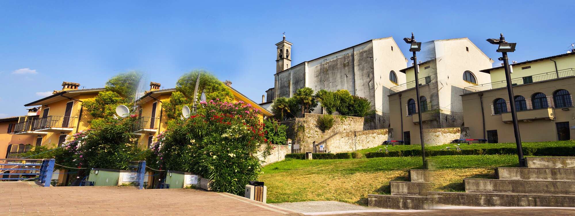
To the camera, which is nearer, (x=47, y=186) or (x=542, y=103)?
(x=47, y=186)

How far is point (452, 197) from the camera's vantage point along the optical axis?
9727 millimetres

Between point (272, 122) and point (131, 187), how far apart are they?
20.2 m

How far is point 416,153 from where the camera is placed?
1869 cm

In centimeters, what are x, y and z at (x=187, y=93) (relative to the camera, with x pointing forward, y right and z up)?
(2334, -826, 117)

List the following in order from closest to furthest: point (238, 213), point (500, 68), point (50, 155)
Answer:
point (238, 213), point (50, 155), point (500, 68)

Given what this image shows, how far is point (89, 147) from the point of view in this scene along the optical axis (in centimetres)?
1598

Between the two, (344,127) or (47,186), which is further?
(344,127)

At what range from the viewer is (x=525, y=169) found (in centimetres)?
1017

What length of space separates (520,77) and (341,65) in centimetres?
2410

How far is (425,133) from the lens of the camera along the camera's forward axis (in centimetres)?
1672

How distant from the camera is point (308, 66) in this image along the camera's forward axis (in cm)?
5316

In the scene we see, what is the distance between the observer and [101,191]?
983 centimetres

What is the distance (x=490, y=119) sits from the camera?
26422 mm

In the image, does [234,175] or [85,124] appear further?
[85,124]

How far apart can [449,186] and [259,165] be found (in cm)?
773

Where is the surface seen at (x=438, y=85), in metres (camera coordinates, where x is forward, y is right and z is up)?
(9.05, 4.82, 0.72)

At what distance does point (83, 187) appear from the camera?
1082cm

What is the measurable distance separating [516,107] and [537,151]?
12265 mm

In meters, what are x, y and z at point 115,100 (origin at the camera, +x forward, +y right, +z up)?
(19.83, -12.03, 0.49)

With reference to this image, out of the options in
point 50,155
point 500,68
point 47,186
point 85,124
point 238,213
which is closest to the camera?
point 238,213

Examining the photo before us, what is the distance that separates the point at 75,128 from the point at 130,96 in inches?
596

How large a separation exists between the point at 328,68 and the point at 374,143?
2138cm
